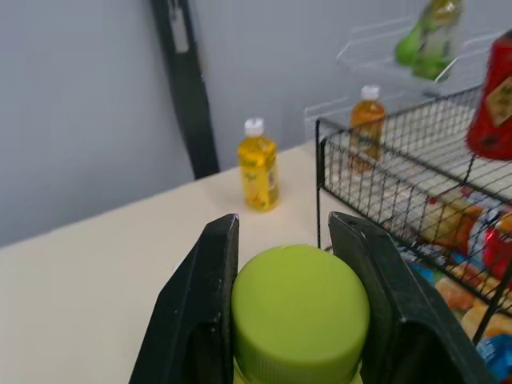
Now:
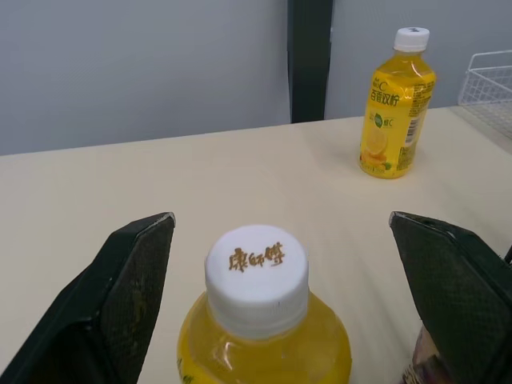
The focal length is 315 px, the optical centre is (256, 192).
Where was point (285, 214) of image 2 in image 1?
hidden
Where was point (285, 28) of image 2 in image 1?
[171, 109]
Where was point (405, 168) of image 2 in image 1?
[274, 202]
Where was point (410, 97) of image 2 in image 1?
[263, 161]
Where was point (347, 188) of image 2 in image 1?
[242, 224]
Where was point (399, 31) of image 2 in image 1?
[245, 124]
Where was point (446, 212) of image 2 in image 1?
[302, 224]
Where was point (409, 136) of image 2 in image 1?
[270, 182]
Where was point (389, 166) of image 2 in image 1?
[264, 203]
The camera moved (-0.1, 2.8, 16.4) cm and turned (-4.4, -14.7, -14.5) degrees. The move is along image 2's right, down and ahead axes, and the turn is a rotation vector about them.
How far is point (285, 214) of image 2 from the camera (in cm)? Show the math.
In image 1: hidden, so can't triangulate
Depth: about 32.5 cm
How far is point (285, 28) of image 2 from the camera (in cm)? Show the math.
In image 1: (171, 109)
Lens distortion: small
With the camera's turn undone = (171, 109) rotated by (4.4, 14.7, 14.5) degrees = (278, 77)
Disparity in y = 77 - 28 = 49 px
Pixels from centre = 77 - 192 = -115 px
Depth = (focal length * move down - pixels from centre * move ahead) / disparity = (315 * 2.8 - (-115) * 16.4) / 49 = (882 - (-1886)) / 49 = 2768 / 49 = 56.5 cm
